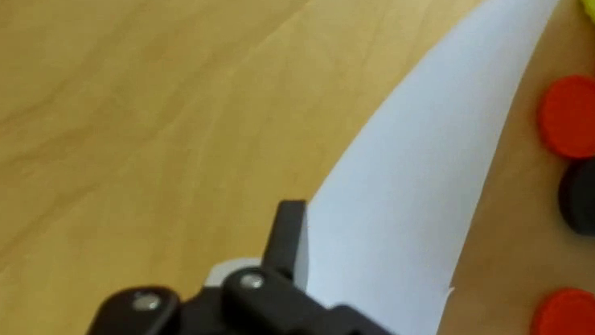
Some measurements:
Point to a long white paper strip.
column 419, row 167
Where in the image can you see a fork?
no fork in view
